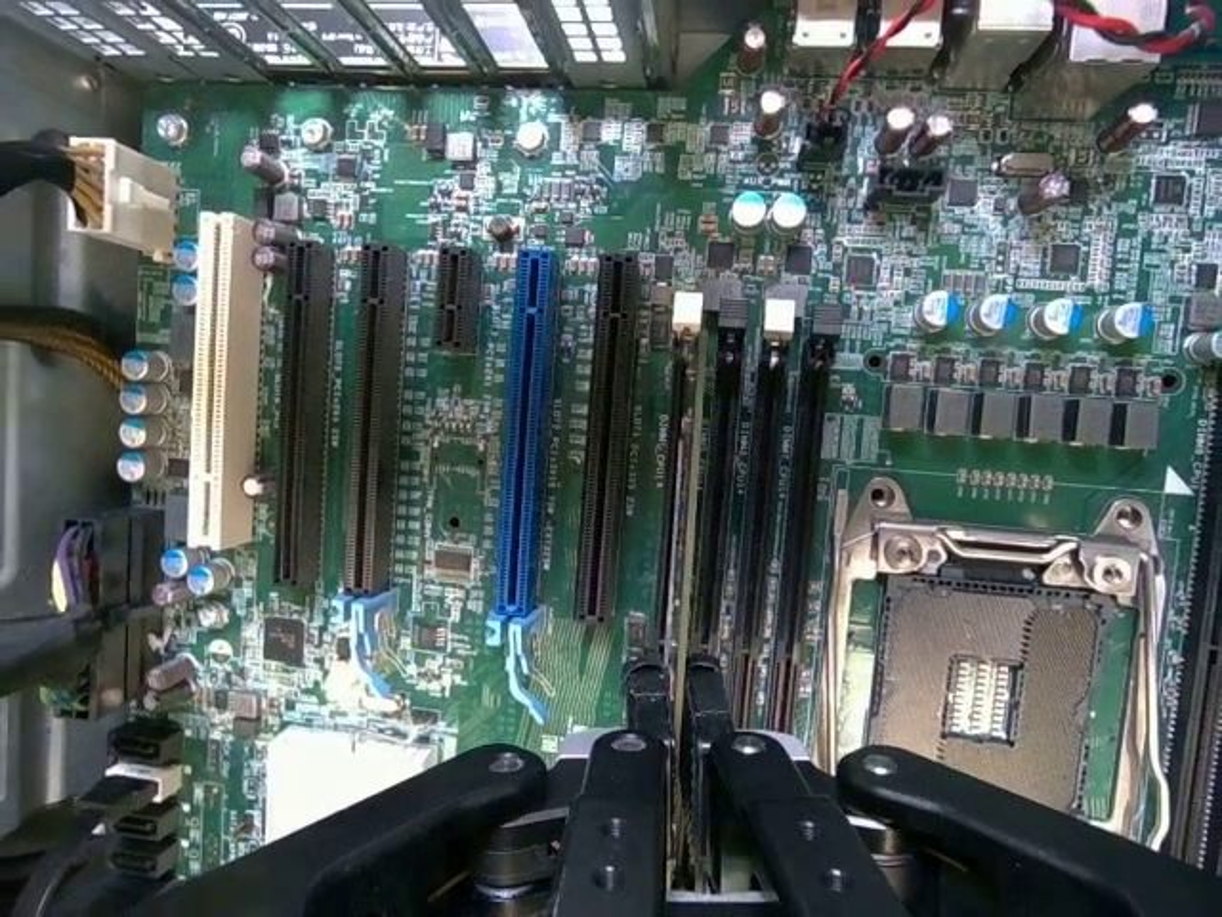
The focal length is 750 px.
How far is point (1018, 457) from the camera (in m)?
0.179
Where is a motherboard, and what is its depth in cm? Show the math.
Position in the image: (596, 381)
Endpoints: (143, 470), (1209, 434)
Size in the image = √((1209 - 143)² + (470 - 434)²) = 1067 px
True size ≈ 27.0 cm
Distance = focal length × true size / size in the image = 750 × 27.0 / 1067 = 19.0 cm
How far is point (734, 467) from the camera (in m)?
0.186
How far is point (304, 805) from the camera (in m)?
0.202
